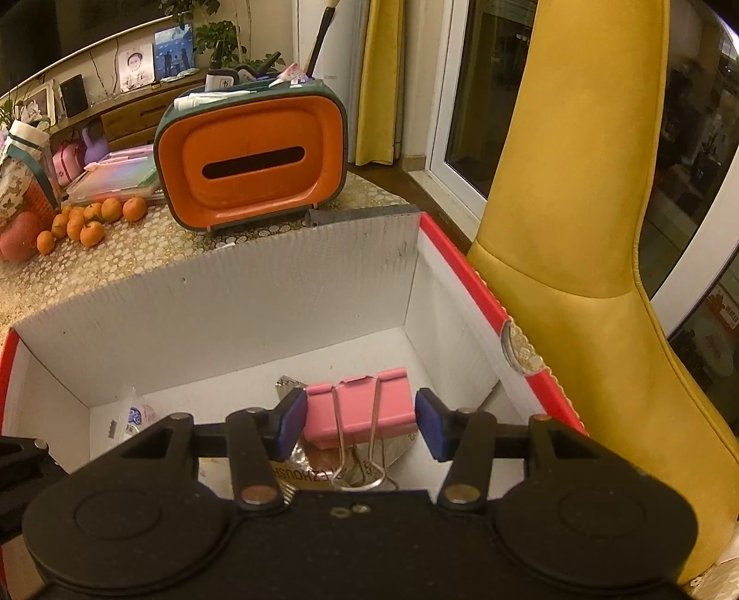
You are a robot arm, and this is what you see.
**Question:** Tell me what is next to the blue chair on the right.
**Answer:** The chair is yellow, not blue; it's beside the open box.

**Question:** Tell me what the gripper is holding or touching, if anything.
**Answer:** The gripper is holding a pink binder clip between its two fingers.

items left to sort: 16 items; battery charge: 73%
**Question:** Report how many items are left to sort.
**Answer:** There are 16 items left to sort.

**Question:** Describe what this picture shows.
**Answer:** A black gripper holds a pink binder clip over an open white box with red edges, with a yellow chair to the right and an orange-fronted container and small orange fruits on the table behind.

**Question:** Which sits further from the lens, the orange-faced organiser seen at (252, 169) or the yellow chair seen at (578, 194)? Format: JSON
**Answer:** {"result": "orange-faced organiser"}

